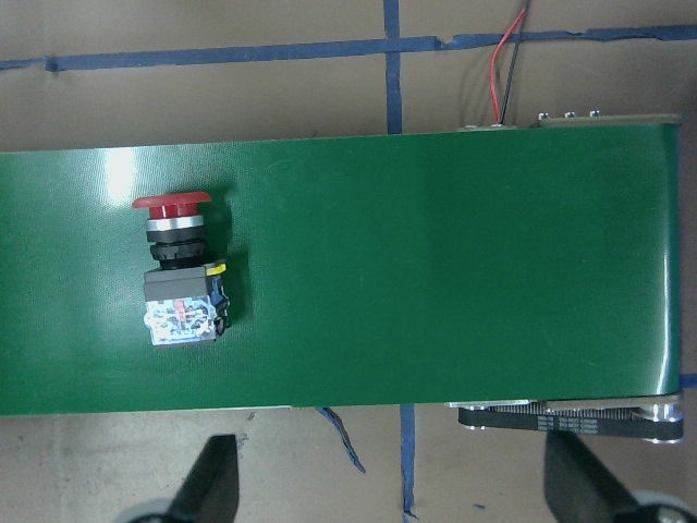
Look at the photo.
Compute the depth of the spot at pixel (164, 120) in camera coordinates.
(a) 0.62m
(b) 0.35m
b
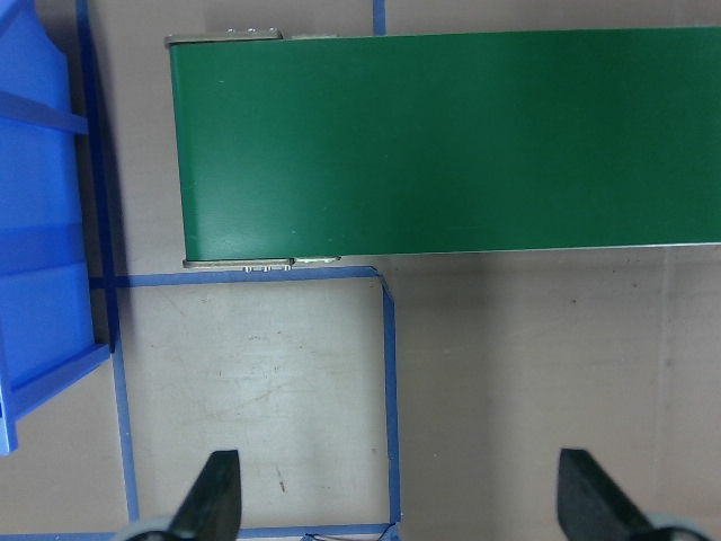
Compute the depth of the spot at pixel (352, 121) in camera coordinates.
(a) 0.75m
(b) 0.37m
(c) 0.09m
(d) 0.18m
b
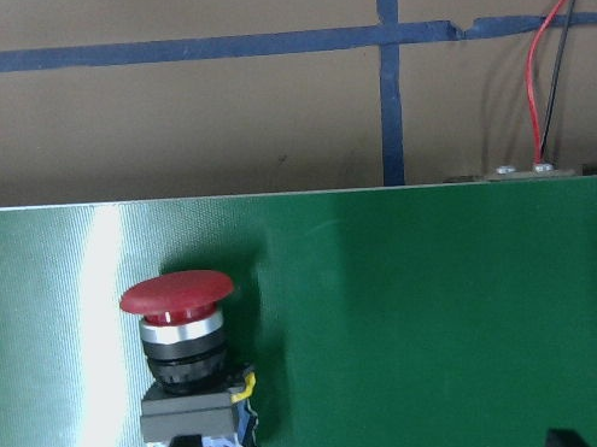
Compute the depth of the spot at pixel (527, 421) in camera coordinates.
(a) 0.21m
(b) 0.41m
a
